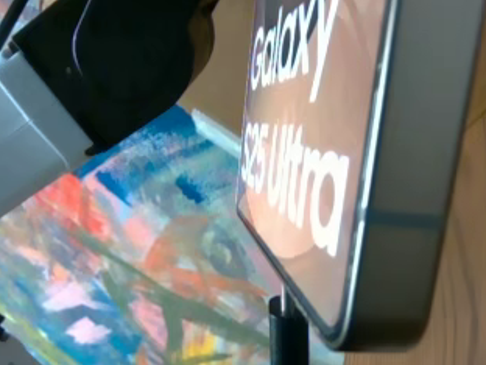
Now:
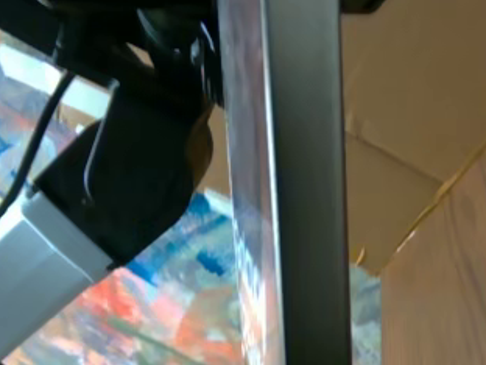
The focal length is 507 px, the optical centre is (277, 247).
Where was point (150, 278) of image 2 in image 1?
[125, 197]
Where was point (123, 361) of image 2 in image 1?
[89, 278]
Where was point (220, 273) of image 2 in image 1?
[198, 201]
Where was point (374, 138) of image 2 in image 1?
hidden
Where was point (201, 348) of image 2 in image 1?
[170, 275]
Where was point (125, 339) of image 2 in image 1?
[93, 256]
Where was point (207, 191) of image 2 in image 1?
[195, 112]
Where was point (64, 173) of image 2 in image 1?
moved
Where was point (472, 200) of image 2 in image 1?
[470, 159]
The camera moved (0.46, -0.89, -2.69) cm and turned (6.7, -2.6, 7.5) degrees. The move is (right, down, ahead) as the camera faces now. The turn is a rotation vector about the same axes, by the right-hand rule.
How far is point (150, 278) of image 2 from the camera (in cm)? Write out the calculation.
Match in image 1: (125, 197)
Lens distortion: small
Corrected for the turn = (125, 197) rotated by (-6.7, 2.6, -7.5) degrees = (149, 275)
Shift in y = 275 - 278 = -3 px, too small to triangulate
Depth by eye ≈ 102.9 cm
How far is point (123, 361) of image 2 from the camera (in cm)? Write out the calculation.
Match in image 1: (89, 278)
Lens distortion: small
Corrected for the turn = (89, 278) rotated by (-6.7, 2.6, -7.5) degrees = (121, 360)
Shift in x = 121 - 123 = -2 px, too small to triangulate
Depth by eye ≈ 121.2 cm
